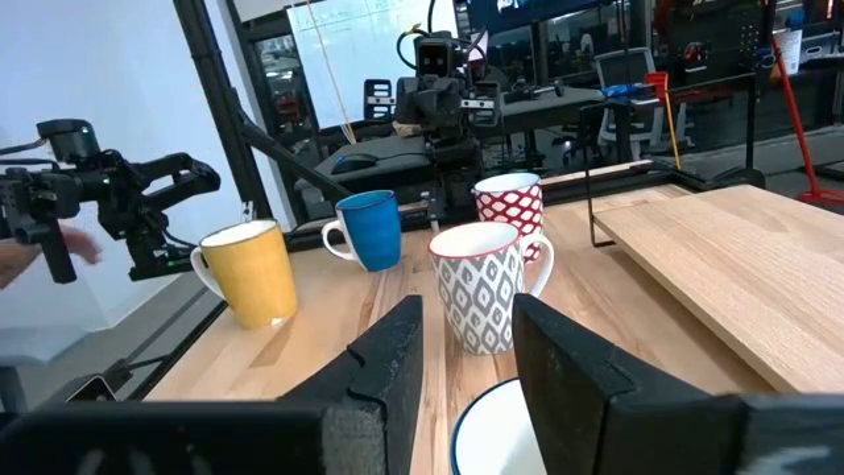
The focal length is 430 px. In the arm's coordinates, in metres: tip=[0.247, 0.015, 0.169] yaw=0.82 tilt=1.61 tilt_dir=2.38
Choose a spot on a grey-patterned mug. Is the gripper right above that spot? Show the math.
Grey-patterned mug: pixel (496, 261)
Going straight down, the gripper lands: below the picture
Gap right in the picture ≈ 0.030 m
Gap up in the picture ≈ 0.233 m
Picture right, in the arm's axes = (cos(yaw), sin(yaw)) = (cos(0.82), sin(0.82)) = (0.682, 0.731)
Picture up, in the arm's axes = (-sin(yaw), cos(yaw)) = (-0.731, 0.682)
Move = gap right × picture right + gap up × picture up = 0.030 × (0.682, 0.731) + 0.233 × (-0.731, 0.682) = (-0.150, 0.181) m
Goal = tip + move = (0.247, 0.015) + (-0.150, 0.181) = (0.097, 0.196) m
Length of the move = √((-0.150)² + 0.181²) = 0.235 m
Lined up (within 0.02 m)? 0.235 ≥ 0.02, so no
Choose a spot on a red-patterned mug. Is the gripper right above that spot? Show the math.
Red-patterned mug: pixel (508, 193)
Going straight down, the gripper lands: below the picture
Gap right in the picture ≈ 0.070 m
Gap up in the picture ≈ 0.401 m
Picture right, in the arm's axes = (cos(yaw), sin(yaw)) = (cos(0.82), sin(0.82)) = (0.682, 0.731)
Picture up, in the arm's axes = (-sin(yaw), cos(yaw)) = (-0.731, 0.682)
Move = gap right × picture right + gap up × picture up = 0.070 × (0.682, 0.731) + 0.401 × (-0.731, 0.682) = (-0.245, 0.325) m
Goal = tip + move = (0.247, 0.015) + (-0.245, 0.325) = (0.002, 0.340) m
Length of the move = √((-0.245)² + 0.325²) = 0.407 m
Lined up (within 0.02 m)? 0.407 ≥ 0.02, so no
